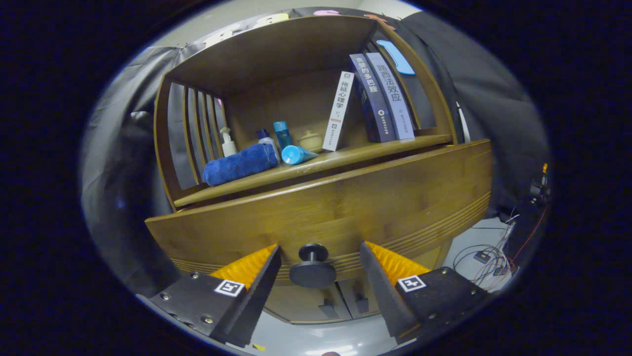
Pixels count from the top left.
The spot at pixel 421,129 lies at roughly 0.282 m from the camera.
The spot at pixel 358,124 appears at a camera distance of 0.519 m.
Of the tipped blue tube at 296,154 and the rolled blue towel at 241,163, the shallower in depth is the tipped blue tube.
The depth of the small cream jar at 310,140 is 0.434 m.
